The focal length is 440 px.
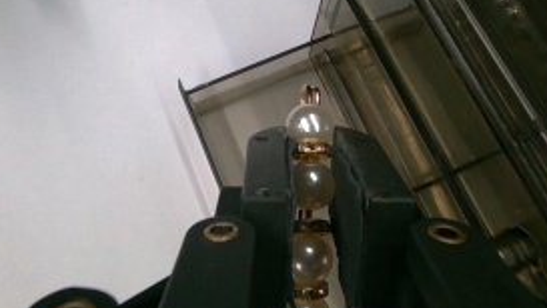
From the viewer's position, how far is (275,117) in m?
0.208

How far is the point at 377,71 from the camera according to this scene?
157mm

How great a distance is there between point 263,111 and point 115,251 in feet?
0.303

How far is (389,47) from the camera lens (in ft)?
0.469

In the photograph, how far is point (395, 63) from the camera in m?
0.143

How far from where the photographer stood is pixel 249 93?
0.685ft

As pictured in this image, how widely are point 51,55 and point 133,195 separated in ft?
0.279

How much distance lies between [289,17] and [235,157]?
3.16 inches

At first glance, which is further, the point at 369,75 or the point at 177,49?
the point at 177,49

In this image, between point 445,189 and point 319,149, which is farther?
point 445,189

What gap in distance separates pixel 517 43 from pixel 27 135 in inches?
9.77

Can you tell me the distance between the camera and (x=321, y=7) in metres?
0.177

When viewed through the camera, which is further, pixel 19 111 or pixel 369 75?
pixel 19 111

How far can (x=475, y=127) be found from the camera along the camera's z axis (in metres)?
0.116

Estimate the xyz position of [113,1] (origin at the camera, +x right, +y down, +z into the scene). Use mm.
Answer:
(-84, -81, 222)

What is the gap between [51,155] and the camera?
20.1 cm

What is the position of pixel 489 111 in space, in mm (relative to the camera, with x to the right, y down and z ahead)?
(51, -10, 104)

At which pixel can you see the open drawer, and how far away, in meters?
(241, 105), 0.209 meters
